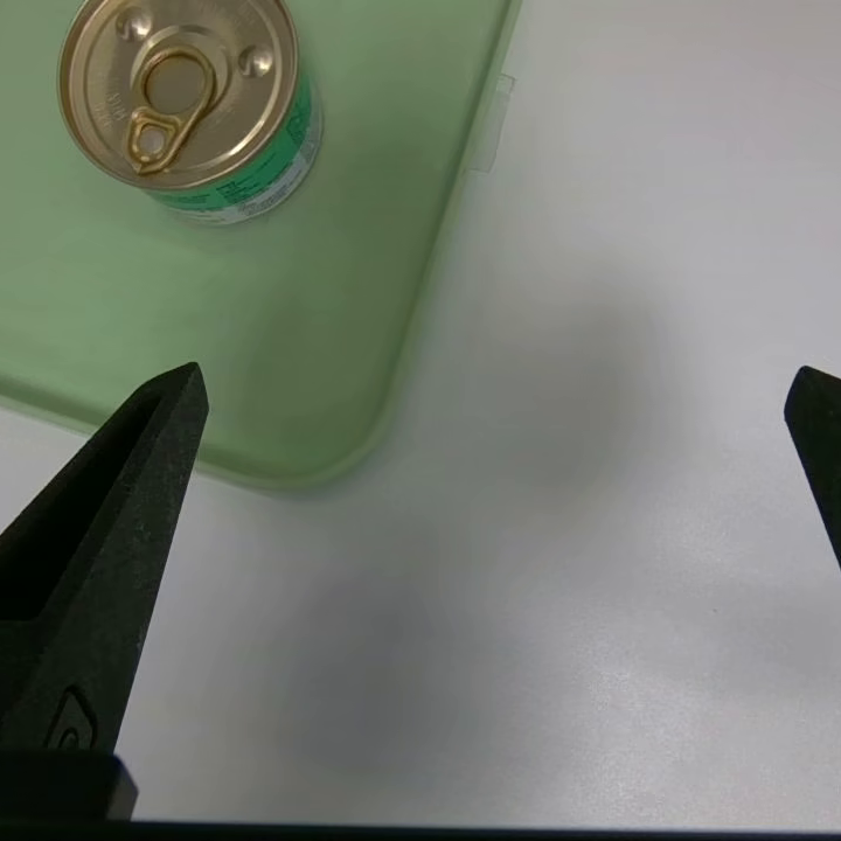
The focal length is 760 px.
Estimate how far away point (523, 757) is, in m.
0.213
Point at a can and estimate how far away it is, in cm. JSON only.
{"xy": [185, 85], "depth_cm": 19.9}
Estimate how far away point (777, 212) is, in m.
0.218
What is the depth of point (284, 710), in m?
0.220
